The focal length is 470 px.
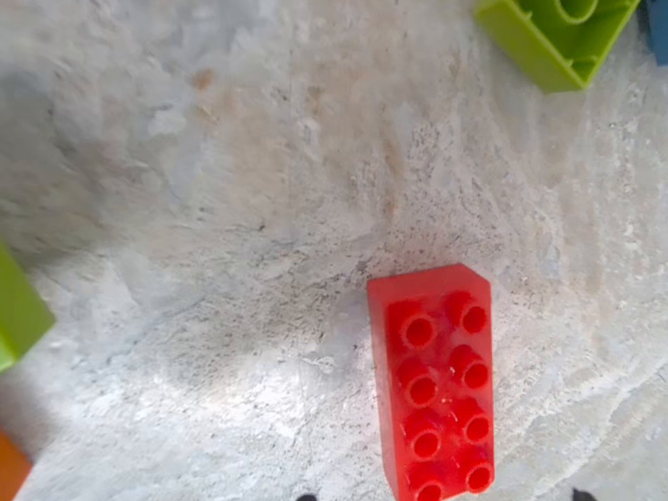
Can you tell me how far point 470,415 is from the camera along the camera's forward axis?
126mm

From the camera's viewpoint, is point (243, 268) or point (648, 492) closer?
point (243, 268)

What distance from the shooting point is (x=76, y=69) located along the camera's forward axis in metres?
0.118

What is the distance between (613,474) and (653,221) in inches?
3.96

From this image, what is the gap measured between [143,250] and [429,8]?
0.094 metres

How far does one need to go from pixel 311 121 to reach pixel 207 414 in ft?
0.262

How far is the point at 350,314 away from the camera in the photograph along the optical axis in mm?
141

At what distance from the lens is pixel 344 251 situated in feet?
0.446

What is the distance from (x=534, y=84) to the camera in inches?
5.24

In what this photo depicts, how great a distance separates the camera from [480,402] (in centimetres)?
12.8

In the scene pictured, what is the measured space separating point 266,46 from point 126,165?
42 mm

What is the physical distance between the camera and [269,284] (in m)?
0.135

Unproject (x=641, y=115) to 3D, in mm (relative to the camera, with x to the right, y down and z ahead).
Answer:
(105, -43, 141)

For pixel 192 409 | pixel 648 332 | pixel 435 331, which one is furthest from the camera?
pixel 648 332

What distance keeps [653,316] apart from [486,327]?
93mm

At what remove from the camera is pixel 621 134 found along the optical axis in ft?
0.465

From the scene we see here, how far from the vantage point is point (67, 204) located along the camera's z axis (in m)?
0.124

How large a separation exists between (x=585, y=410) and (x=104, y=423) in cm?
15.7

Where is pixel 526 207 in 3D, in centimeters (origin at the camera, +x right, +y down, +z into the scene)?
(6.2, -1.3, 14.2)

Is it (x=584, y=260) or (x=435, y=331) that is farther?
(x=584, y=260)

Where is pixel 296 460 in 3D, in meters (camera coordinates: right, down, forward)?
(-0.009, 0.059, 0.149)

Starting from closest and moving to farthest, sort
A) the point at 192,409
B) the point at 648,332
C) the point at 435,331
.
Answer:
the point at 435,331 < the point at 192,409 < the point at 648,332
